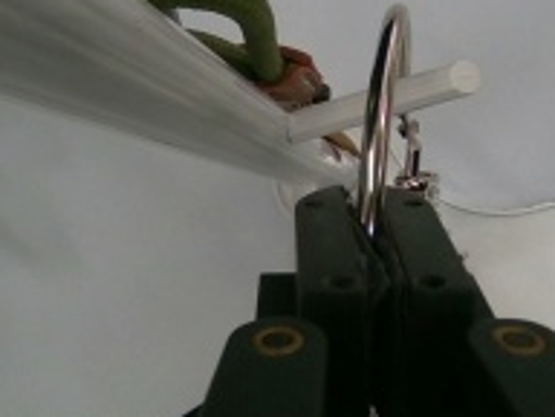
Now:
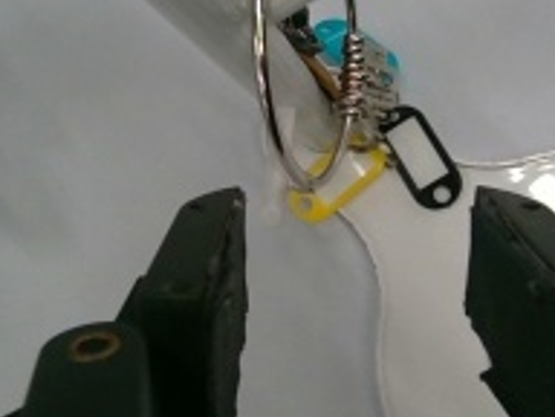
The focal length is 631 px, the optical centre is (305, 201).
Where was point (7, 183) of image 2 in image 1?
[11, 211]
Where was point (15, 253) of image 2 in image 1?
[23, 282]
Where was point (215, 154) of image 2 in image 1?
[223, 189]
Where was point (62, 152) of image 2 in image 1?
[66, 181]
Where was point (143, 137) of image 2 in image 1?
[148, 168]
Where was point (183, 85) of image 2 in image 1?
hidden
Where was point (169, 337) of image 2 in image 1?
on the gripper
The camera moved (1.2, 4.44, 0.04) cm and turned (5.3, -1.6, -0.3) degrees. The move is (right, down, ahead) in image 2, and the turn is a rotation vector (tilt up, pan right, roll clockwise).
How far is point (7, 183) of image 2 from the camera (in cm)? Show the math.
Match in image 1: (11, 211)
Lens distortion: small
With the camera's turn undone = (11, 211) rotated by (-5.3, 1.6, 0.3) degrees = (30, 268)
Disparity in y = 268 - 183 = 85 px
Pixels from centre = 268 - 201 = 67 px
Depth = (focal length * move down - pixels from centre * move ahead) / disparity = (631 * 4.44 - 67 * 0.04) / 85 = (2801.64 - 2.68) / 85 = 2798.96 / 85 = 32.9 cm
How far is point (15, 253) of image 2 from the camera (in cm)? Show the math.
Match in image 1: (23, 282)
Lens distortion: small
With the camera's turn undone = (23, 282) rotated by (-5.3, 1.6, 0.3) degrees = (39, 339)
Disparity in y = 339 - 253 = 86 px
Pixels from centre = 339 - 201 = 138 px
Depth = (focal length * move down - pixels from centre * move ahead) / disparity = (631 * 4.44 - 138 * 0.04) / 86 = (2801.64 - 5.52) / 86 = 2796.12 / 86 = 32.5 cm
